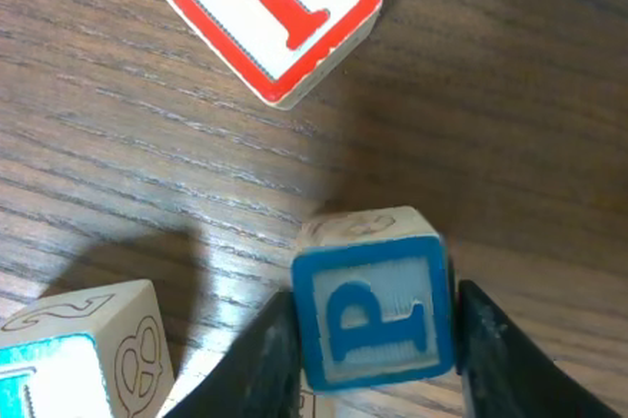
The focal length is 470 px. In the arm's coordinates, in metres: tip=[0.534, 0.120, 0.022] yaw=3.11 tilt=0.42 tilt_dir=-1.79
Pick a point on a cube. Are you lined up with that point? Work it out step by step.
Cube: at (368, 268)
Where the gripper would land: (365, 328)
Error right in the image ≈ 0.001 m
Error up in the image ≈ 0.014 m
Image right, in the arm's axes = (cos(yaw), sin(yaw)) = (cos(3.11), sin(3.11)) = (-1.000, 0.032)
Image up, in the arm's axes = (-sin(yaw), cos(yaw)) = (-0.032, -1.000)
Move = error right × image right + error up × image up = 0.001 × (-1.000, 0.032) + 0.014 × (-0.032, -1.000) = (-0.001, -0.014) m
New position = tip + move = (0.534, 0.120) + (-0.001, -0.014) = (0.533, 0.106) m
Length of the move = √((-0.001)² + (-0.014)²) = 0.014 m
Lined up (within 0.02 m)? 0.014 < 0.02, so yes
